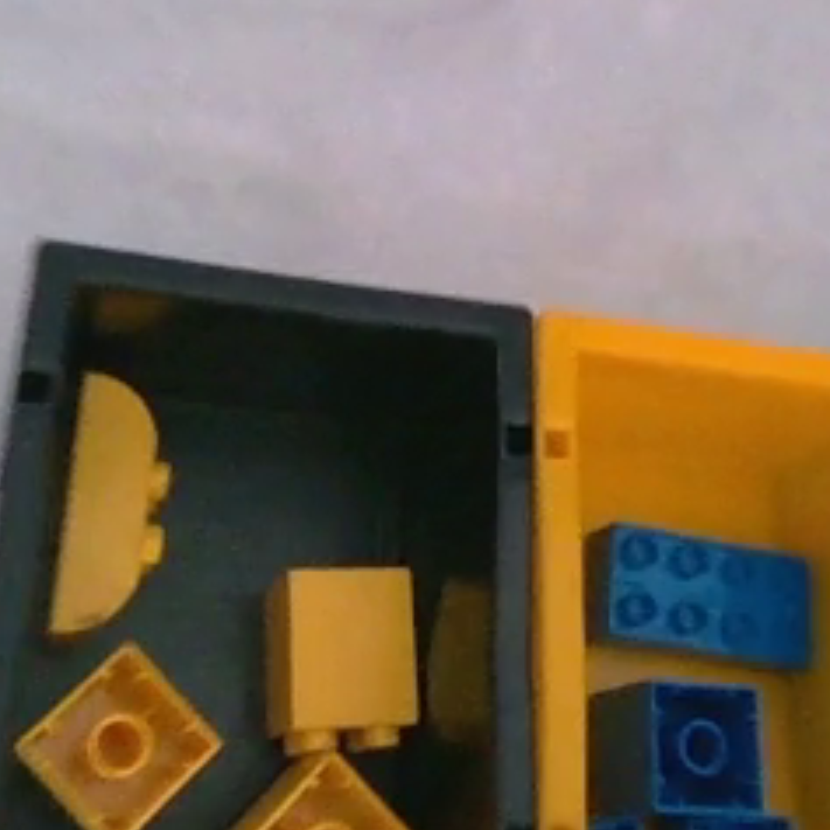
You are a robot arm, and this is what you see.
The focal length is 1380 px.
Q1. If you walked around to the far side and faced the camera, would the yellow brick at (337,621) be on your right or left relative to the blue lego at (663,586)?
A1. right

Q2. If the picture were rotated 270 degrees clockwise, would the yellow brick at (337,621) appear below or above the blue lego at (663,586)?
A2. below

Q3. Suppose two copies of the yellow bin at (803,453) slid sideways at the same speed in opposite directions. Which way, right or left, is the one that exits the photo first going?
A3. right

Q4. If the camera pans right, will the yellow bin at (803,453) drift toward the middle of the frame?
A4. yes

